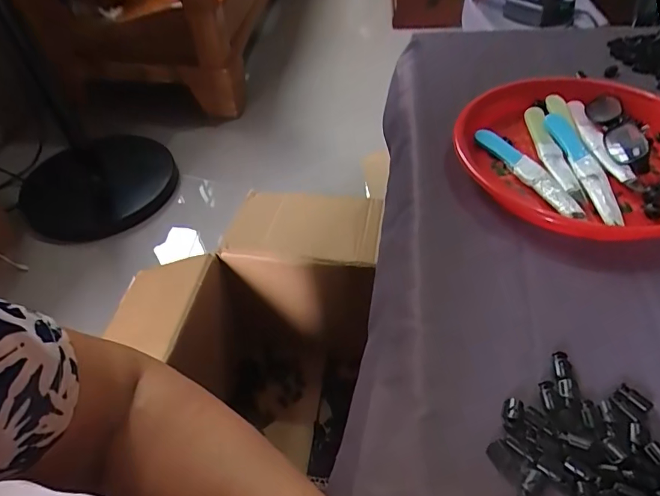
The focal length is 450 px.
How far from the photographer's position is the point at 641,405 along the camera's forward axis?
0.978ft

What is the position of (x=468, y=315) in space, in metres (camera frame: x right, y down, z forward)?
(0.107, 0.052, 0.350)

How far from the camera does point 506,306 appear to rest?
355 millimetres

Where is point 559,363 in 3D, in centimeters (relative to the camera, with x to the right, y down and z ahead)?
(16.3, 8.2, 32.1)

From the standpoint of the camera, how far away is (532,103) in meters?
0.538

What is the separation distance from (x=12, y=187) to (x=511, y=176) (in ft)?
4.367

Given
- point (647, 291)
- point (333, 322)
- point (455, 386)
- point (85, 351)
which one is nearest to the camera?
point (85, 351)

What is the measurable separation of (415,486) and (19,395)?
224 mm

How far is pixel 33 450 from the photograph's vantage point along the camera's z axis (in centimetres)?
22.3

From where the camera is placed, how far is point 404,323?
371mm

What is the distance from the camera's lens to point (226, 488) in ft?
0.808

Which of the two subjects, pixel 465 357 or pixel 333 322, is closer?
pixel 465 357

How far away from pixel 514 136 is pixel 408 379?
32.7cm

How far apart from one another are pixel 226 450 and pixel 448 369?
16.2cm

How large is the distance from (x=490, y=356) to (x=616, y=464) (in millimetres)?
95

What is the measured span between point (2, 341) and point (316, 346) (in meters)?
0.660

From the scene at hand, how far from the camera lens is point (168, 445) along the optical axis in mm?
262

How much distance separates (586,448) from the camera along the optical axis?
27.5cm

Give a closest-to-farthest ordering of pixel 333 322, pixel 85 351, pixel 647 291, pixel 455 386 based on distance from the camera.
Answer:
pixel 85 351 → pixel 455 386 → pixel 647 291 → pixel 333 322

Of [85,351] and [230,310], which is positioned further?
[230,310]

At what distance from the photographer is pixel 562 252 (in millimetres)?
394

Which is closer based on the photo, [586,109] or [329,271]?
[586,109]

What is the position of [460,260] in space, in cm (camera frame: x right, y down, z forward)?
(11.1, 1.1, 38.7)
